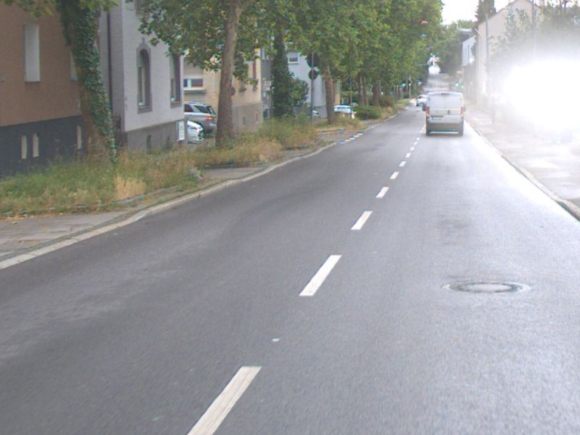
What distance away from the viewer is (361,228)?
16420 mm

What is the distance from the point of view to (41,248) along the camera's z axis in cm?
1461

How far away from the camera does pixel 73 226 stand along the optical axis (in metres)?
17.3

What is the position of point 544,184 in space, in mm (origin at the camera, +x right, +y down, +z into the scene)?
(5391, -642, 25667)

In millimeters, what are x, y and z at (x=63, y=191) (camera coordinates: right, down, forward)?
(-3545, -424, 20130)

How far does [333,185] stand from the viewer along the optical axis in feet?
85.3

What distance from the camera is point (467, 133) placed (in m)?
64.5

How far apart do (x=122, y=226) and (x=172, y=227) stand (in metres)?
0.73

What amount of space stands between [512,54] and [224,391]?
2817 inches

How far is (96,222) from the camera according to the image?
1777 cm

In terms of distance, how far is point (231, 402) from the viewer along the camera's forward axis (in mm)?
6800

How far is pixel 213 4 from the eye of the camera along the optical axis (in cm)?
3813

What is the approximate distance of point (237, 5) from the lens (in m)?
36.5

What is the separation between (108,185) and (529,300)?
1182 cm

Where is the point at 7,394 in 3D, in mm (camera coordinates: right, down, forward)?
(-1556, 932, 7250)
